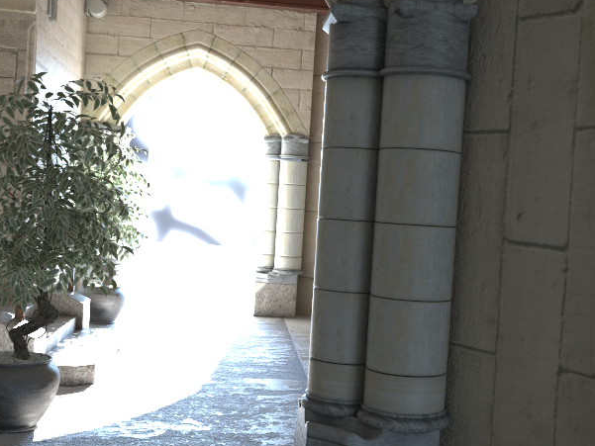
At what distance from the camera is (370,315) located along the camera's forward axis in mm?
2754

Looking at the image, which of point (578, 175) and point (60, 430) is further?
point (60, 430)

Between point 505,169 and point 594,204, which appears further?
point 505,169

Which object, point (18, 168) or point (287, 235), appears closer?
point (18, 168)

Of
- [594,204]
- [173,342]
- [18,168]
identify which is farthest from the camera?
[173,342]

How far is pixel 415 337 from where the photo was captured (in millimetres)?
2656

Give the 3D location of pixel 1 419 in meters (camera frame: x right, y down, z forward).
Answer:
(-1.30, 0.87, 3.93)

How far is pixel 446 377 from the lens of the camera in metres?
2.75

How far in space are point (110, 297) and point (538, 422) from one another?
5330 mm

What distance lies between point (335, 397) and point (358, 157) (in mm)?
775

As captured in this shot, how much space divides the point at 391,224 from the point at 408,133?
285mm

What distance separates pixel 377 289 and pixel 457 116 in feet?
1.94

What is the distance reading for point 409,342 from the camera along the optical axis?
2658 mm

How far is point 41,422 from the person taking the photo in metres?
4.18

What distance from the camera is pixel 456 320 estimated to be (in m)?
2.79

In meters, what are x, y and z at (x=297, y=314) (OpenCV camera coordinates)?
(0.00, 0.92, 8.73)

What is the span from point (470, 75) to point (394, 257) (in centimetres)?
62

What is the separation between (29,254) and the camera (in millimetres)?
3823

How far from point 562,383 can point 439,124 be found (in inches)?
33.3

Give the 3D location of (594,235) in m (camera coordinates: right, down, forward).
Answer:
(0.81, 0.03, 2.35)

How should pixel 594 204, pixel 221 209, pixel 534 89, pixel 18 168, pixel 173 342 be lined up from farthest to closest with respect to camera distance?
pixel 221 209
pixel 173 342
pixel 18 168
pixel 534 89
pixel 594 204

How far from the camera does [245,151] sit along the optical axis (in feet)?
33.7

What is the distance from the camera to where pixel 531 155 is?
8.37ft
